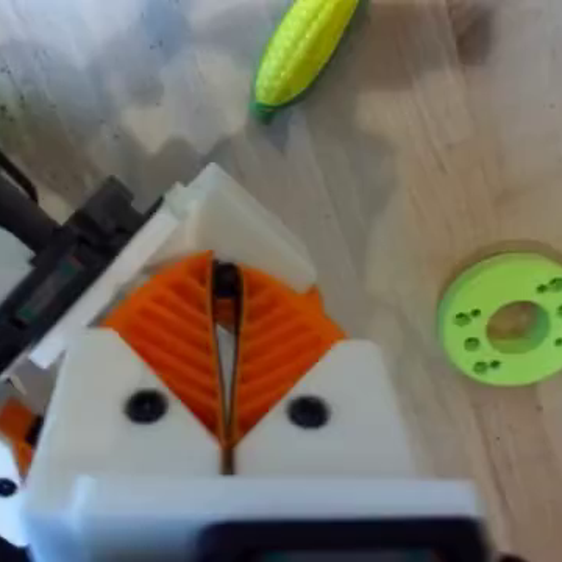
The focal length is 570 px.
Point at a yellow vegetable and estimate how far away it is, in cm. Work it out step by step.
Position in the image: (305, 44)
Opposite edges: (275, 31), (325, 66)
Span in pixels = √((325 − 275)² + (66 − 31)²) = 61 px
Physical span ≈ 3.2 cm
Distance from the camera = focal length × physical span / span in pixels = 570 × 3.2 / 61 = 29.9 cm
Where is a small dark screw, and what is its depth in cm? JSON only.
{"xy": [225, 281], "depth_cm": 18.5}
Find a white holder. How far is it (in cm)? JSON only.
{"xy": [230, 211], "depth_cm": 18.3}
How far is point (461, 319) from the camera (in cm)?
36.4
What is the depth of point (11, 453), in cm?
22.4
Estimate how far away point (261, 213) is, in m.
0.19
